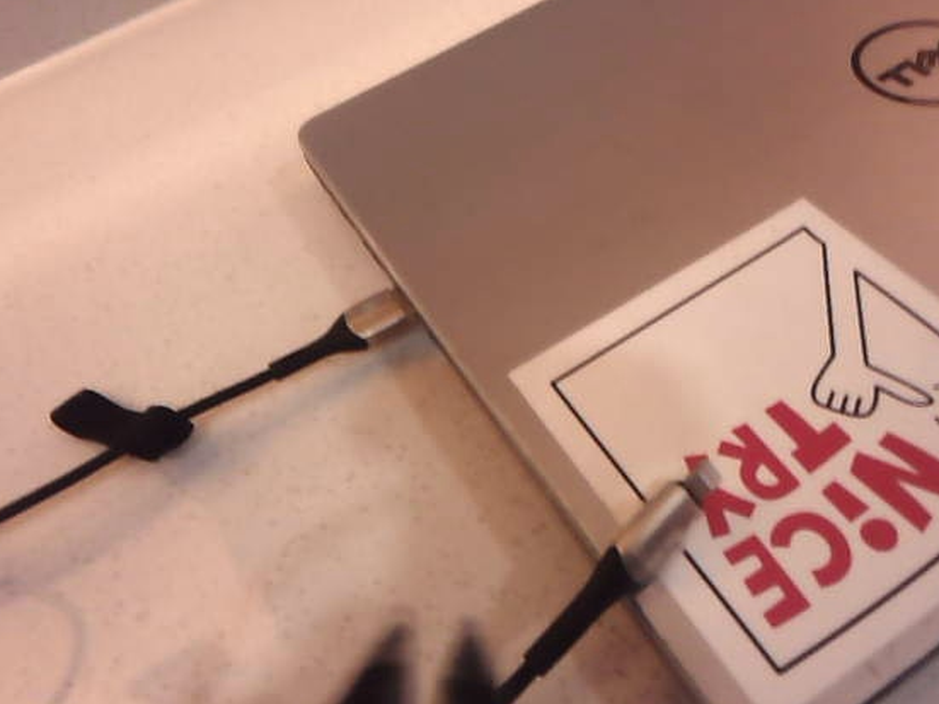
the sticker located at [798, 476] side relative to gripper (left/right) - Right.
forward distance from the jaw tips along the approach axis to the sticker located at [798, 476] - 6.0 cm.
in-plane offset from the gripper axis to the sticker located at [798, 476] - 6.8 cm to the right, 2.1 cm down.
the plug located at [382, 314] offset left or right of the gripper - 2.6 cm to the left.
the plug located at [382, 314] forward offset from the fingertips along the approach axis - 12.6 cm.
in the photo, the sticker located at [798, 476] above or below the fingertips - Above.
